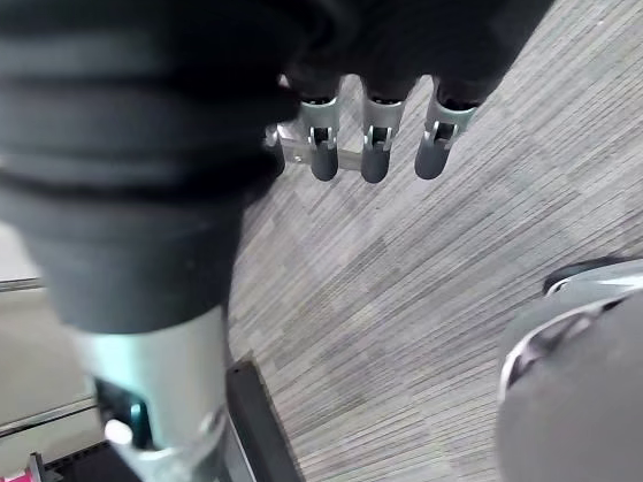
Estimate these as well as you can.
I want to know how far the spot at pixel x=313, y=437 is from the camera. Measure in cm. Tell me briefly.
The spot at pixel x=313, y=437 has a depth from the camera of 91.3cm.

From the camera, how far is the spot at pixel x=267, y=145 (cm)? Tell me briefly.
Measured from the camera, the spot at pixel x=267, y=145 is 6.1cm away.

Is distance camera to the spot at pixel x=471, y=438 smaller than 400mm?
no

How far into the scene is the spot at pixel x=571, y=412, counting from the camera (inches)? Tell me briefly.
The estimated depth of the spot at pixel x=571, y=412 from the camera is 8.0in.

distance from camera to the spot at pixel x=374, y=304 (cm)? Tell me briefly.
Along the camera's viewing axis, the spot at pixel x=374, y=304 is 76.2cm out.

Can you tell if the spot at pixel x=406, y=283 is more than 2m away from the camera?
no

